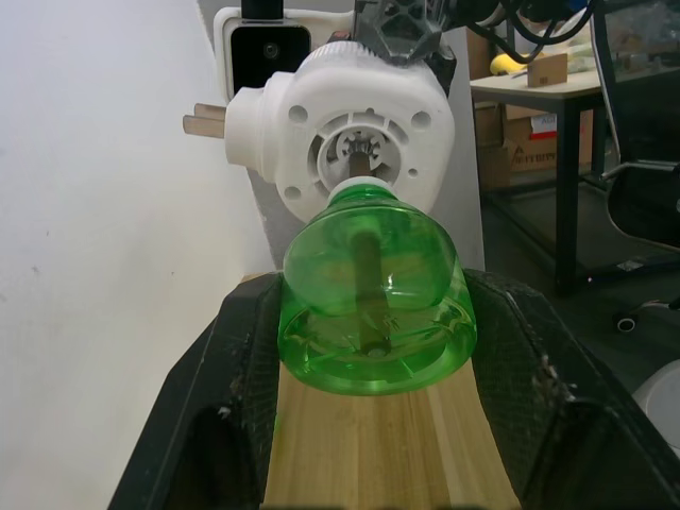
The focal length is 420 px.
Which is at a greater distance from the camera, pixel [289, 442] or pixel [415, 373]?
pixel [289, 442]
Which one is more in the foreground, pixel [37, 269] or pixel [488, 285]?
pixel [488, 285]
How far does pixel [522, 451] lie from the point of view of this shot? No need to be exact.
68 mm
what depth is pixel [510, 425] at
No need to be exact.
72 mm
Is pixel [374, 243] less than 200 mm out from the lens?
yes
